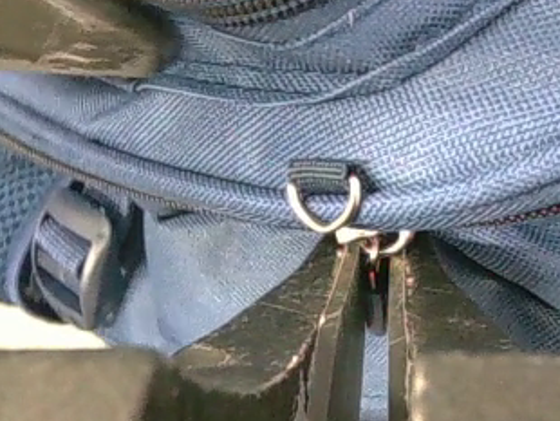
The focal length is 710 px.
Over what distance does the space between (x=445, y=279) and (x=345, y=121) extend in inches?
1.11

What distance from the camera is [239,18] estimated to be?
4.26 inches

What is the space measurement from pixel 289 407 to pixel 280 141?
0.220ft

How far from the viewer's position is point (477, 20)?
9.8 centimetres

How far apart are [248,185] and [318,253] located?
0.017 meters

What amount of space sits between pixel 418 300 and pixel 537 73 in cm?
3.6

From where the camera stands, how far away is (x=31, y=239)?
0.231 m

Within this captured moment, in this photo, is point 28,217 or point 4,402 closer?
point 4,402

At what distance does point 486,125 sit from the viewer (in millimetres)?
98

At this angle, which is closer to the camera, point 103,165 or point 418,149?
point 418,149

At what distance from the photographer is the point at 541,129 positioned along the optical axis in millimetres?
95

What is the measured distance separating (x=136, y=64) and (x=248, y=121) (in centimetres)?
2.5

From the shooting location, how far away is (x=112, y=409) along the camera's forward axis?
35 mm

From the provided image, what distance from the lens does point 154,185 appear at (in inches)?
5.23

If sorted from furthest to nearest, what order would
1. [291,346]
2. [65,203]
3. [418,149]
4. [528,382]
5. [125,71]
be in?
[65,203] → [125,71] → [418,149] → [291,346] → [528,382]

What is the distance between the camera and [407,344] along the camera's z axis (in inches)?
3.16

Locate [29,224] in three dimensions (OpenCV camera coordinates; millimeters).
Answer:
(-74, 4, 232)

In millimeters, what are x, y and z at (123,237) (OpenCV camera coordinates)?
(-45, 7, 223)

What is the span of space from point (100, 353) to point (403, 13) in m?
0.077

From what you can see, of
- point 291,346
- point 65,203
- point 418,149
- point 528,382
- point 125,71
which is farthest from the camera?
point 65,203

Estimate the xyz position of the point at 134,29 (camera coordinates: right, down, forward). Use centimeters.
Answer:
(-2.4, -3.0, 12.1)

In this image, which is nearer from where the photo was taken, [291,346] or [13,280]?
[291,346]

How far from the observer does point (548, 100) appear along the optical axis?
9.5 centimetres
